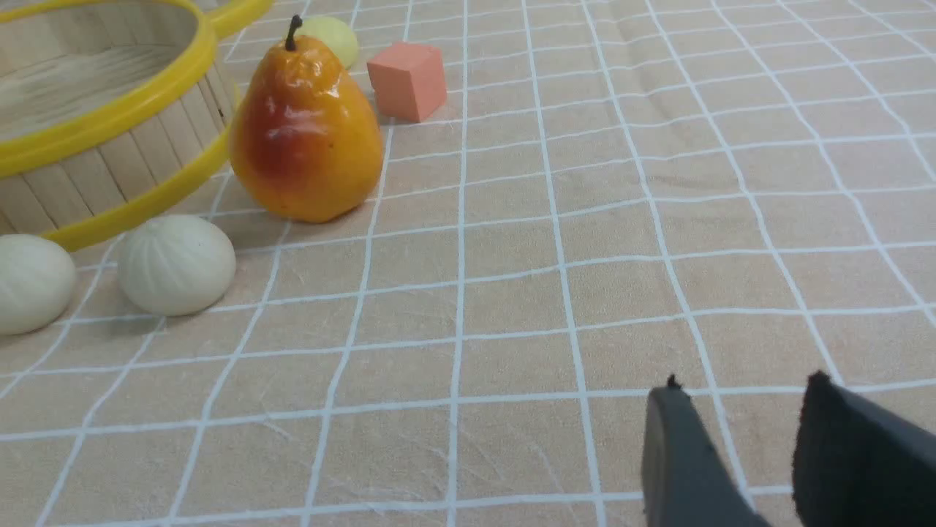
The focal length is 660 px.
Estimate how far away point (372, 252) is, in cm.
34.2
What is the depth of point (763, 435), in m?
0.24
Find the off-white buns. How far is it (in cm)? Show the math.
Pixel: (28, 281)
Endpoints: (38, 237), (38, 328)
Span in pixels = 328 - 237 = 91 px
Real span ≈ 4.5 cm
Distance from the camera = focal length * real span / span in pixels = 660 * 4.5 / 91 = 32.6 cm
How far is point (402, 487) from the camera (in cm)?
24.5
